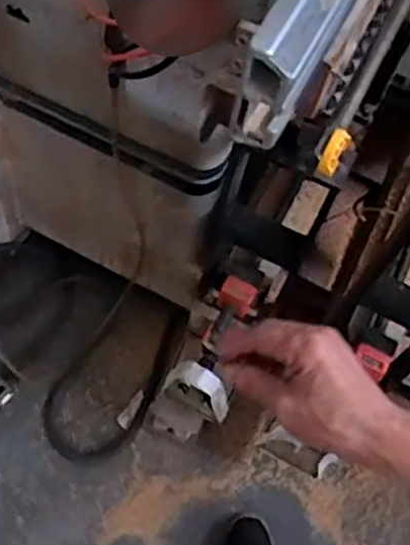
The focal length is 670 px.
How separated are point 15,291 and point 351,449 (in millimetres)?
1395

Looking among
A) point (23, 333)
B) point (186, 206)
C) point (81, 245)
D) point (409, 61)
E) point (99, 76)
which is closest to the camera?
point (99, 76)

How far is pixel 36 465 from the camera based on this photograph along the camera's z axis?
148.7 cm

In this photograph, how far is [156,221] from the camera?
1309mm

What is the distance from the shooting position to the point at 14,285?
1.736 meters

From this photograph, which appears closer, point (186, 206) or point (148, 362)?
point (186, 206)

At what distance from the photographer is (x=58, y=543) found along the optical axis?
1.448m

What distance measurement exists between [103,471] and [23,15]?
99.3 centimetres

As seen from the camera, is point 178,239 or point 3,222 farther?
point 3,222

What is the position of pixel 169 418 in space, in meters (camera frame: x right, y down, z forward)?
(-0.078, 0.314, 1.470)

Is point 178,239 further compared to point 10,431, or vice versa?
point 10,431

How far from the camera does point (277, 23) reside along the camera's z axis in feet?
1.257

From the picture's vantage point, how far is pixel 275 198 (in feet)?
3.581

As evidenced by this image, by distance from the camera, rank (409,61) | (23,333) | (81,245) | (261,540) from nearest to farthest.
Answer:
(261,540) → (81,245) → (23,333) → (409,61)

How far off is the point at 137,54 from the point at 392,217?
60.6 cm

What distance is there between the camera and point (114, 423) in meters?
1.560

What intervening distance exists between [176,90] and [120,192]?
509mm

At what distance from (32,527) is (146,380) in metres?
0.398

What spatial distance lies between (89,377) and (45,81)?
0.764 meters

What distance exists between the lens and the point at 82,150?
1.217 meters

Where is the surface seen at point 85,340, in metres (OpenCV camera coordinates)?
(-0.292, 0.165, 1.636)

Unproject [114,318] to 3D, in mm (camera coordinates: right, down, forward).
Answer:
(-222, 112, 1652)

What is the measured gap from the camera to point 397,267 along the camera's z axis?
3.677 ft
